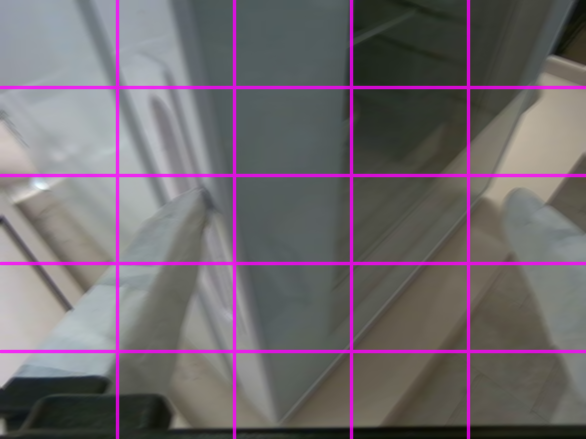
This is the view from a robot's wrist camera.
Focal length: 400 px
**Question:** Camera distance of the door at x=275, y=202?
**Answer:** 148 mm.

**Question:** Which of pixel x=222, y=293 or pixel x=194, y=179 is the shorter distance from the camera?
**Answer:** Pixel x=194, y=179.

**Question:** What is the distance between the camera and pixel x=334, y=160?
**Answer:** 166 mm.

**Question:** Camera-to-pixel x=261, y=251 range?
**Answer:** 158 mm.

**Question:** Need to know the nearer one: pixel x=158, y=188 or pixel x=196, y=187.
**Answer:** Pixel x=196, y=187.

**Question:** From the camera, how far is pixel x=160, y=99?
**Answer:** 112 mm.

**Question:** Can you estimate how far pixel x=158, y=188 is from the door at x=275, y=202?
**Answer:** 51 mm.

